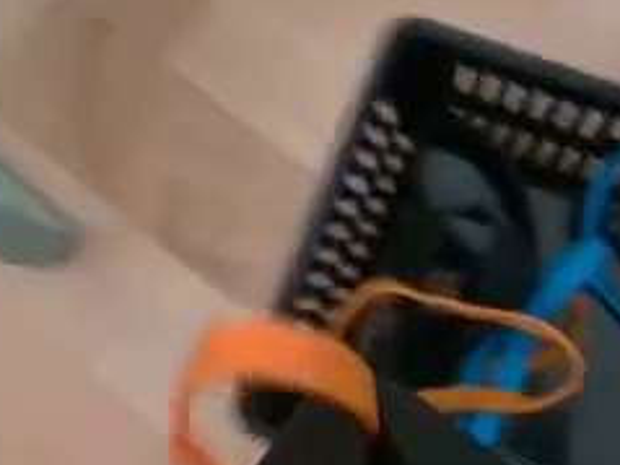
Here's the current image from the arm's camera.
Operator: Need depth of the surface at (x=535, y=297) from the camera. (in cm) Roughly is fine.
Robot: About 23 cm from the camera.
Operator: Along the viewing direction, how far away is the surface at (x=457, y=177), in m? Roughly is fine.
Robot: Somewhere near 0.26 m.
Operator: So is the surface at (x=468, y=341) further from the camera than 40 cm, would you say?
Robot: Nope
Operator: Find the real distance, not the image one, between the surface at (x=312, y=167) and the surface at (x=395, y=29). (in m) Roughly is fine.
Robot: It's about 0.06 m.
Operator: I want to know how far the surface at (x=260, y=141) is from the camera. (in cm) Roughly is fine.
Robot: The depth is 27 cm.
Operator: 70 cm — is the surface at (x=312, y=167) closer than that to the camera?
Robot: Yep
